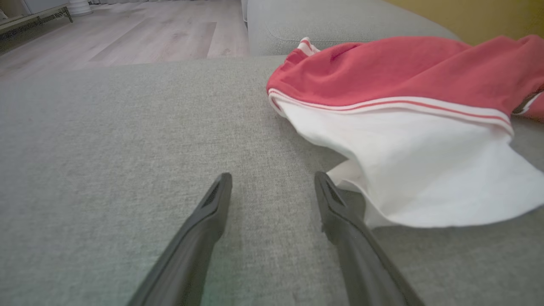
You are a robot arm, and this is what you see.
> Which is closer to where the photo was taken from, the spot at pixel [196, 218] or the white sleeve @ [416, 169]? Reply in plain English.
The spot at pixel [196, 218], by the look of it.
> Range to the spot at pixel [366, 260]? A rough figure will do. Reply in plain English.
It's 6 centimeters away.
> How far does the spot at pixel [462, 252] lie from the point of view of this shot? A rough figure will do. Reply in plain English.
It's about 9 centimeters away.
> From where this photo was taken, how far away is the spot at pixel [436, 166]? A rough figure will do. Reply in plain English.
Its depth is about 11 centimeters.
